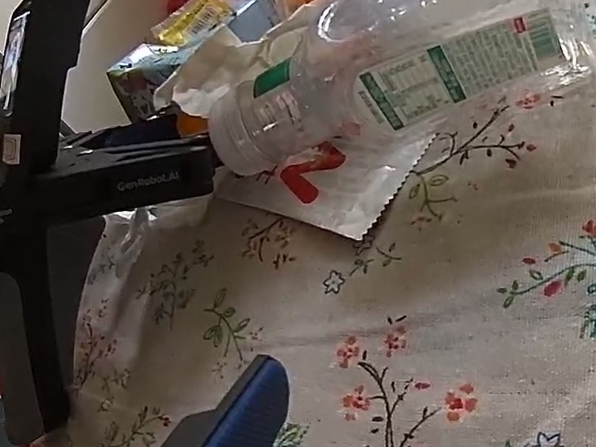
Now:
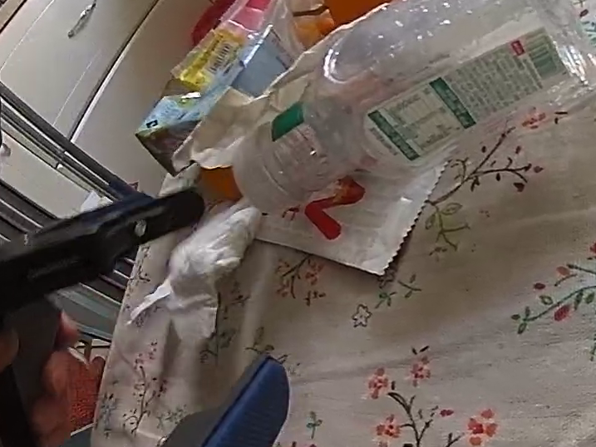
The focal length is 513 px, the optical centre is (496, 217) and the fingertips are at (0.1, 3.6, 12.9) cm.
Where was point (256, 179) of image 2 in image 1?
[232, 136]
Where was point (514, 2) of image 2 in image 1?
out of view
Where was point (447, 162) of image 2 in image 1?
[434, 135]
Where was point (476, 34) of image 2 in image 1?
[480, 7]
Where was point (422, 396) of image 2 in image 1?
[396, 368]
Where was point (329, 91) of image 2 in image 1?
[321, 50]
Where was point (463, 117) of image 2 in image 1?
[454, 90]
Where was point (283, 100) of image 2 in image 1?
[274, 52]
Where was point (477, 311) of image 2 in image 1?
[460, 283]
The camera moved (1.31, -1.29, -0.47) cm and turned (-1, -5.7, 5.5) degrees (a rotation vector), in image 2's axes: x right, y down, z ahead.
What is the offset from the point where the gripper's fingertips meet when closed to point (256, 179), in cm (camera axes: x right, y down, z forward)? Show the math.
Match in image 1: (232, 136)
Lens distortion: too large to triangulate
Estimated depth ≈ 20.1 cm
Right of the camera ≈ -10.2 cm
Down from the camera ≈ -1.6 cm
Offset = (right, down, depth) - fingertips = (-10.2, -1.6, 20.1) - (0.1, 3.6, 12.9) = (-10.3, -5.2, 7.2) cm
Is that point where the fingertips would close? no
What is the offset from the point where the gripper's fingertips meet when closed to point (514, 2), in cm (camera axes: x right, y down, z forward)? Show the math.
Match in image 1: out of view, so can't triangulate
Estimated depth ≈ 16.6 cm
Right of the camera ≈ 0.6 cm
Down from the camera ≈ -7.5 cm
Offset = (right, down, depth) - fingertips = (0.6, -7.5, 16.6) - (0.1, 3.6, 12.9) = (0.5, -11.1, 3.7) cm
Is that point where the fingertips would close? no
